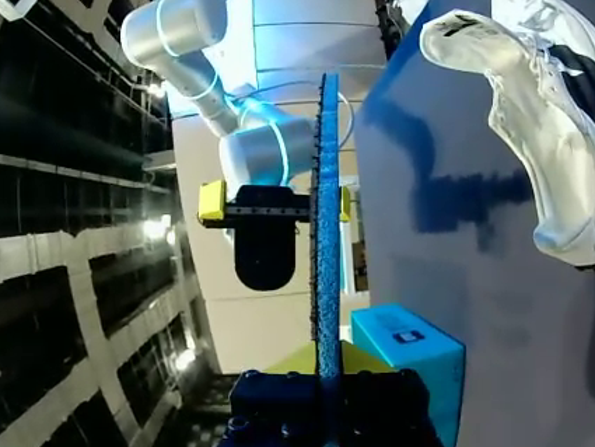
Depth order question: does point (263, 421) come after point (181, 152) going away from the camera? (yes/no)
no

Depth estimate for point (494, 153), please. Report lengths in m.
about 0.33 m

Give me the difference in range between point (151, 379) and point (290, 35), the first being farther. Report lengths in m.
about 2.78 m

Range to point (401, 250), in m?
about 0.73 m

